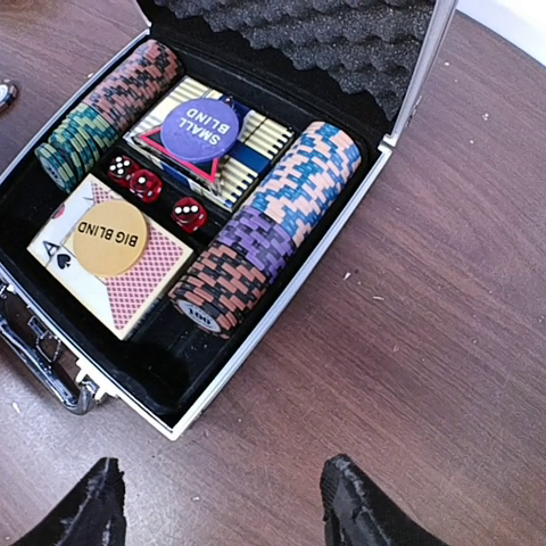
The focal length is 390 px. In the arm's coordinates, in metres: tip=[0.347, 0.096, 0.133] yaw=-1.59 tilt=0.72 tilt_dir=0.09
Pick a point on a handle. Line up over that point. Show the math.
Handle: pixel (79, 398)
Going straight down, the gripper lands at: (244, 429)
Error right in the picture ≈ -0.094 m
Error up in the picture ≈ 0.017 m
Picture right, in the arm's axes = (cos(yaw), sin(yaw)) = (cos(-1.59), sin(-1.59)) = (-0.019, -1.000)
Picture up, in the arm's axes = (-sin(yaw), cos(yaw)) = (1.000, -0.019)
Move = error right × picture right + error up × picture up = -0.094 × (-0.019, -1.000) + 0.017 × (1.000, -0.019) = (0.019, 0.094) m
Target = tip + move = (0.347, 0.096) + (0.019, 0.094) = (0.366, 0.190) m
Distance to move = √(0.019² + 0.094²) = 0.096 m
Lined up before moving (within 0.02 m)? 0.096 ≥ 0.02, so no
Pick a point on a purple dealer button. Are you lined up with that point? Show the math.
Purple dealer button: pixel (200, 130)
Going straight down, the gripper lands at: (244, 429)
Error right in the picture ≈ -0.018 m
Error up in the picture ≈ 0.169 m
Picture right, in the arm's axes = (cos(yaw), sin(yaw)) = (cos(-1.59), sin(-1.59)) = (-0.019, -1.000)
Picture up, in the arm's axes = (-sin(yaw), cos(yaw)) = (1.000, -0.019)
Move = error right × picture right + error up × picture up = -0.018 × (-0.019, -1.000) + 0.169 × (1.000, -0.019) = (0.169, 0.015) m
Target = tip + move = (0.347, 0.096) + (0.169, 0.015) = (0.516, 0.111) m
Distance to move = √(0.169² + 0.015²) = 0.170 m
Lined up (within 0.02 m)? 0.170 ≥ 0.02, so no
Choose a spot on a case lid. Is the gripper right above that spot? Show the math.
Case lid: pixel (360, 57)
Going straight down, the gripper lands at: (244, 429)
Error right in the picture ≈ 0.073 m
Error up in the picture ≈ 0.182 m
Picture right, in the arm's axes = (cos(yaw), sin(yaw)) = (cos(-1.59), sin(-1.59)) = (-0.019, -1.000)
Picture up, in the arm's axes = (-sin(yaw), cos(yaw)) = (1.000, -0.019)
Move = error right × picture right + error up × picture up = 0.073 × (-0.019, -1.000) + 0.182 × (1.000, -0.019) = (0.181, -0.076) m
Target = tip + move = (0.347, 0.096) + (0.181, -0.076) = (0.528, 0.020) m
Distance to move = √(0.181² + (-0.076)²) = 0.196 m
Lined up (within 0.02 m)? 0.196 ≥ 0.02, so no
